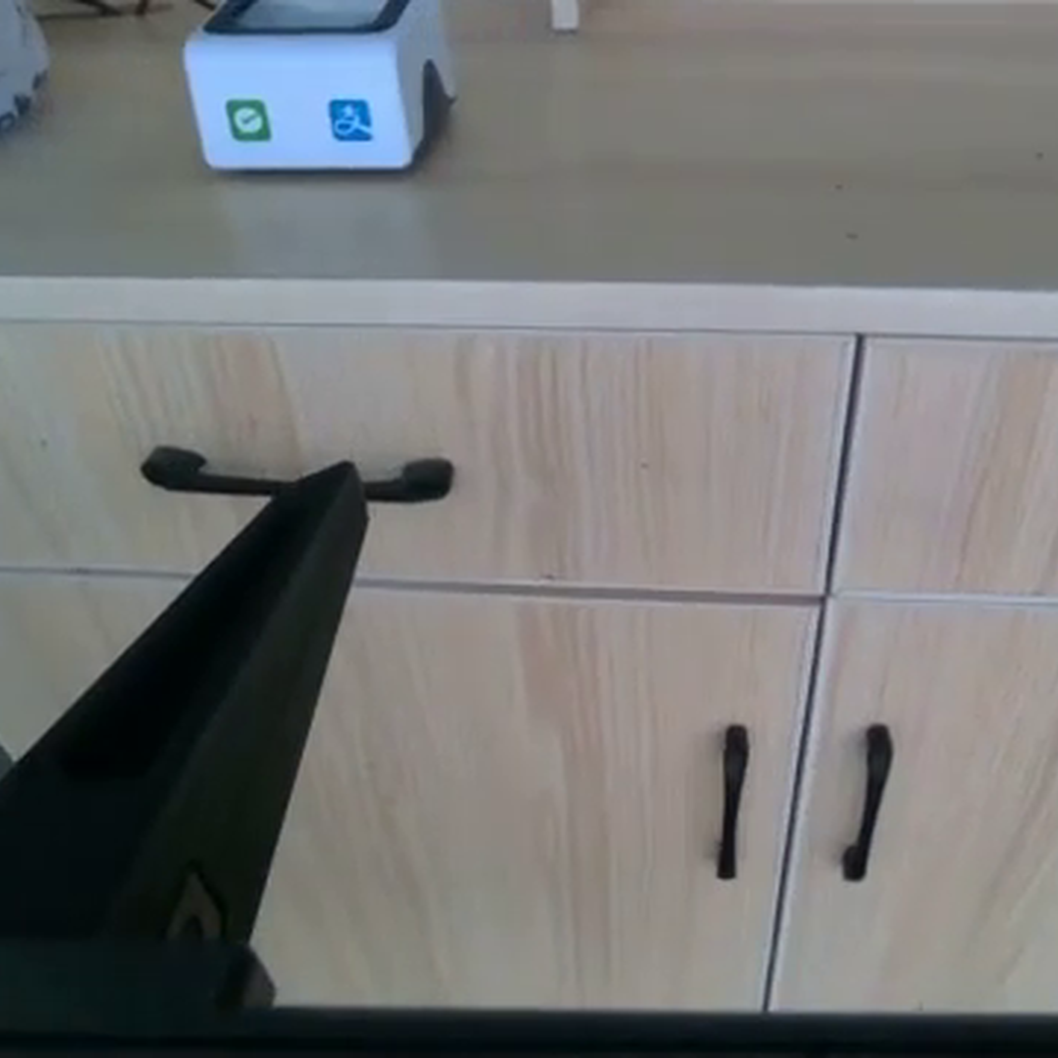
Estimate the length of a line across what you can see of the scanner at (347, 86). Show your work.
Actual span ≈ 12.7 cm
Edge pixels: (189, 86), (454, 86)
Apparent span = 454 − 189 = 265 px
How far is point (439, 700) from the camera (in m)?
0.482
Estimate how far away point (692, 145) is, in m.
0.449
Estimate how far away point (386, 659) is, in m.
0.466
